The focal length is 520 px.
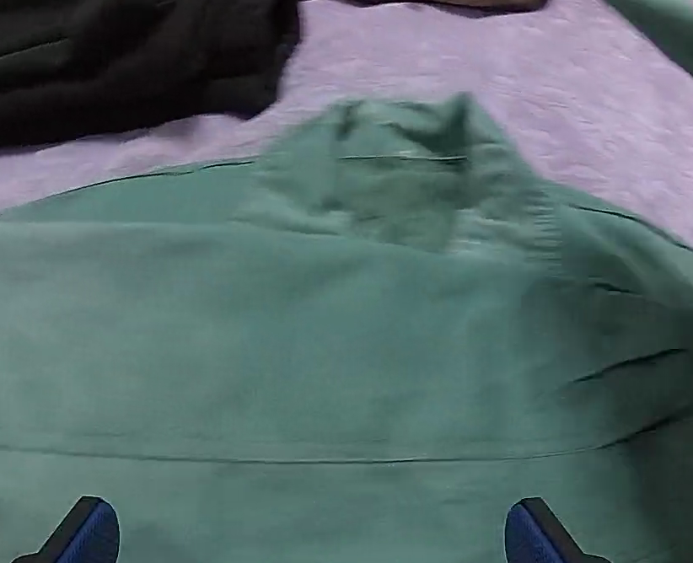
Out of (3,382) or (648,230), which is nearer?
(3,382)

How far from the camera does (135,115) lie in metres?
0.302

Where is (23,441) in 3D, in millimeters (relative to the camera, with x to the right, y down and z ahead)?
(-120, 56, 159)

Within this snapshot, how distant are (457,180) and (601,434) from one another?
15.6 cm

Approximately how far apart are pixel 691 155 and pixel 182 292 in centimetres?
44.6

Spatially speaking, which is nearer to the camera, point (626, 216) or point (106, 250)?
point (106, 250)

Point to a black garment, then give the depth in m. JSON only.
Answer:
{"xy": [53, 70], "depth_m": 0.275}

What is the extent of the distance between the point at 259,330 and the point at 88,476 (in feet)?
0.282

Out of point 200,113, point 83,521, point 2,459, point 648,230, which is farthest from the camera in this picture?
point 200,113

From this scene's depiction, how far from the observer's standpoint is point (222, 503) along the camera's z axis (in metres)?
0.161

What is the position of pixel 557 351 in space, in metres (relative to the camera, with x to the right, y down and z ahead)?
(0.093, 0.028, 0.214)

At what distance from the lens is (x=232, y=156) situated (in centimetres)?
29.0

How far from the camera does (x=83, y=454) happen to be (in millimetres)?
162

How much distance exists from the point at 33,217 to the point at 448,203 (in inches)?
8.53

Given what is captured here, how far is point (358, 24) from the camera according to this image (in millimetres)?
448

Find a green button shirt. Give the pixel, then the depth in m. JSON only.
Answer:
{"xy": [222, 373], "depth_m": 0.186}

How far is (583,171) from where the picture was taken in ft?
1.082

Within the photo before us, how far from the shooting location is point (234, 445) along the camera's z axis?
0.173m

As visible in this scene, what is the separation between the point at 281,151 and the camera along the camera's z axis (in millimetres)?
267
